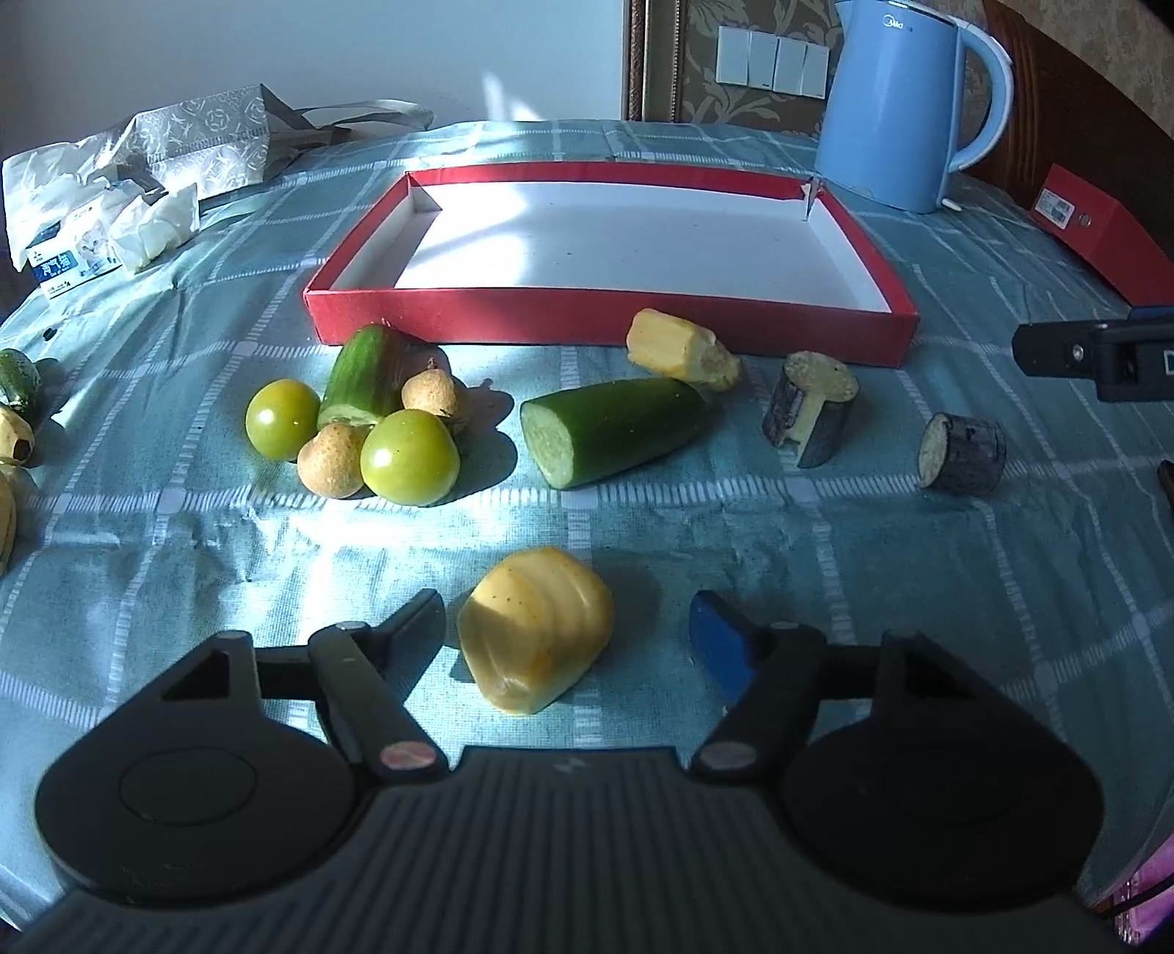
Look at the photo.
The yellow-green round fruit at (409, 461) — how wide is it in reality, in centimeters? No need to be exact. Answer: about 3 cm
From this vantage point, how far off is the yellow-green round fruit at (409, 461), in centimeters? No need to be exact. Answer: about 18 cm
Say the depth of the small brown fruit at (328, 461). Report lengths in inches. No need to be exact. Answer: about 7 in
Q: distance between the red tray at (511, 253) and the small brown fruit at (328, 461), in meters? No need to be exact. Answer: about 0.20 m
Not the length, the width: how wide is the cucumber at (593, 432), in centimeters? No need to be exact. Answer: about 3 cm
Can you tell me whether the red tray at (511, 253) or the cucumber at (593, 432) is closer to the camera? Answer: the cucumber
